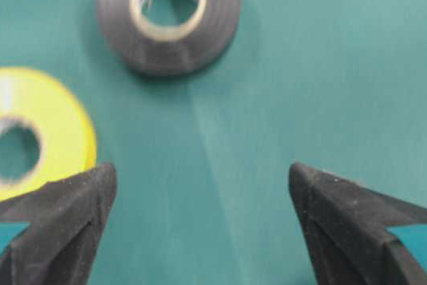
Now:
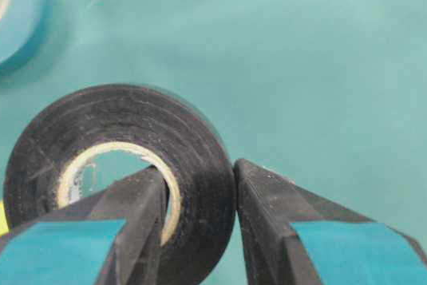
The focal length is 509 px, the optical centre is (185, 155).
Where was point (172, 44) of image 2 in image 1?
out of view
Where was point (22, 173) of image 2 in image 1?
moved
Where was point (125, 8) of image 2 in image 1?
out of view
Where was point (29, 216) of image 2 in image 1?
on the gripper
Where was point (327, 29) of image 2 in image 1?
out of view
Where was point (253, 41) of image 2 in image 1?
out of view
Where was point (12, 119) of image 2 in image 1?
[15, 8]
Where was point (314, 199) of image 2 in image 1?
on the gripper
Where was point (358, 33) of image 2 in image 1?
out of view
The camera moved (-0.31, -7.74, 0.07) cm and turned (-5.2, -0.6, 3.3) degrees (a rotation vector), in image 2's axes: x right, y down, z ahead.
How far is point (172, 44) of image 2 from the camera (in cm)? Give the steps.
Match in image 1: out of view, so can't triangulate
Depth by eye: about 25.6 cm
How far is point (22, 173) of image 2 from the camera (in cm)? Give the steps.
Match in image 1: it moved, so can't triangulate
Depth by eye: about 13.4 cm
